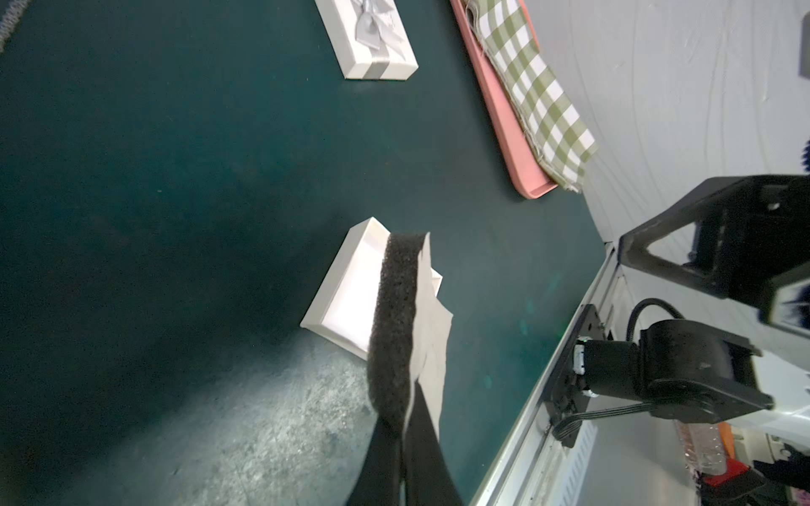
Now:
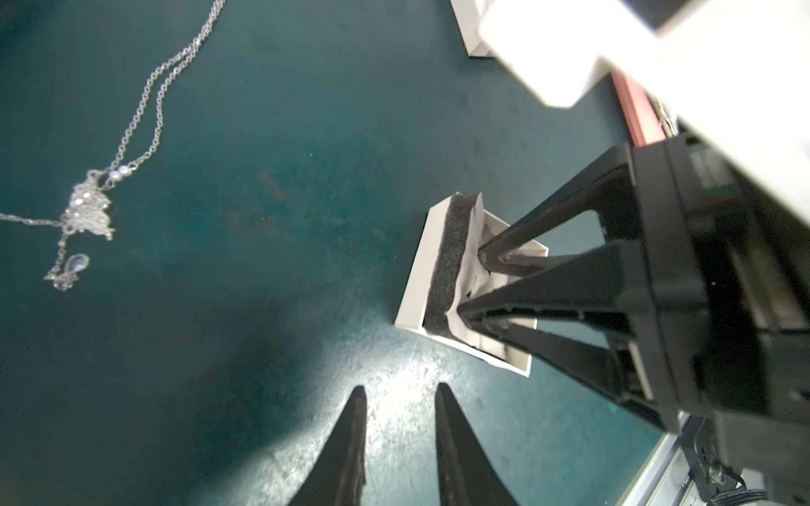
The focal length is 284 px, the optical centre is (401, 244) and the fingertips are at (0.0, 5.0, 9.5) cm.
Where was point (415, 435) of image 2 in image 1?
[299, 456]
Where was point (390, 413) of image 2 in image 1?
[271, 442]
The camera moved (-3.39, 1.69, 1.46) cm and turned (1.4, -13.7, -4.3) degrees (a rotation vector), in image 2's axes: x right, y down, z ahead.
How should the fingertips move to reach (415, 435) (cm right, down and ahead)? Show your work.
Match in image 1: (299, 456)
Lens distortion: small
Corrected for the turn = (299, 456) rotated by (-1.4, 13.7, 4.3) degrees = (355, 448)
Disparity in x = 355 - 415 = -60 px
Pixels from centre = 355 - 401 = -46 px
Depth = (focal length * move right - pixels from centre * move ahead) / disparity = (284 * (-3.39) - (-46) * 1.46) / (-60) = (-962.76 - (-67.16)) / (-60) = -895.6 / (-60) = 14.9 cm
Right of the camera ≈ 0.8 cm
Down from the camera ≈ 9.4 cm
Offset = (right, down, depth) - fingertips = (0.8, 9.4, 14.9) - (0.0, 5.0, 9.5) = (0.8, 4.4, 5.4) cm
Between the fingers? no
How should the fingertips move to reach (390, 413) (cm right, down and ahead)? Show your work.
Match in image 1: (271, 442)
Lens distortion: small
Corrected for the turn = (271, 442) rotated by (-1.4, 13.7, 4.3) degrees = (332, 429)
Disparity in x = 332 - 390 = -58 px
Pixels from centre = 332 - 401 = -69 px
Depth = (focal length * move right - pixels from centre * move ahead) / disparity = (284 * (-3.39) - (-69) * 1.46) / (-58) = (-962.76 - (-100.74)) / (-58) = -862.02 / (-58) = 14.9 cm
Right of the camera ≈ -0.6 cm
Down from the camera ≈ 8.4 cm
Offset = (right, down, depth) - fingertips = (-0.6, 8.4, 14.9) - (0.0, 5.0, 9.5) = (-0.6, 3.4, 5.4) cm
Between the fingers? no
